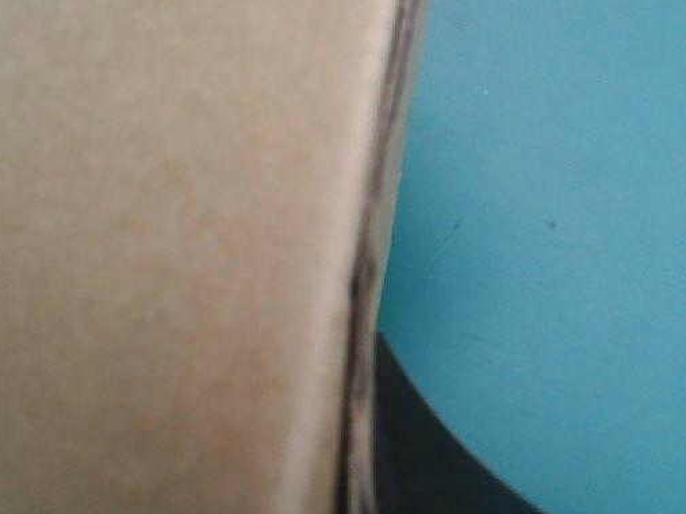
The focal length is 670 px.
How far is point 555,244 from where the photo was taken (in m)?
0.27

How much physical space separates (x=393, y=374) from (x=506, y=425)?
0.624ft

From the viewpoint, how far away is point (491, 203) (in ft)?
0.88

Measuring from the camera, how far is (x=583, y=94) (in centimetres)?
26.3

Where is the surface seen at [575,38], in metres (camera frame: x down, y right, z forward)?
(-0.086, 0.092, 0.262)

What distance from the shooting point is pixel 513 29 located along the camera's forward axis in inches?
10.35

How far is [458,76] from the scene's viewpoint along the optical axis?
0.27 meters

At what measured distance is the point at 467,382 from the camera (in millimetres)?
276

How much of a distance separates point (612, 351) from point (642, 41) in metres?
0.12

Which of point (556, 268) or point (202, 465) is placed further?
point (556, 268)

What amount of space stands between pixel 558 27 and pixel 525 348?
0.13 metres

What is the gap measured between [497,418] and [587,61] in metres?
0.15

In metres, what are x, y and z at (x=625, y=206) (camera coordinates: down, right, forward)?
(-0.020, 0.111, 0.266)

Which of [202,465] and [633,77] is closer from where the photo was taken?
[202,465]

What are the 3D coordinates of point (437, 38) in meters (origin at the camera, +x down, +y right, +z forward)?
(-0.088, 0.038, 0.265)

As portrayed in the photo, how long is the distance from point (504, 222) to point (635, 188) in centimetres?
5.2

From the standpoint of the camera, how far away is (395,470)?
0.260 feet

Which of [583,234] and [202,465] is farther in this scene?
[583,234]

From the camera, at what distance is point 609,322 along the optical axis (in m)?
0.27

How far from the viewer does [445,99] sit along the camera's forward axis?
0.27 metres
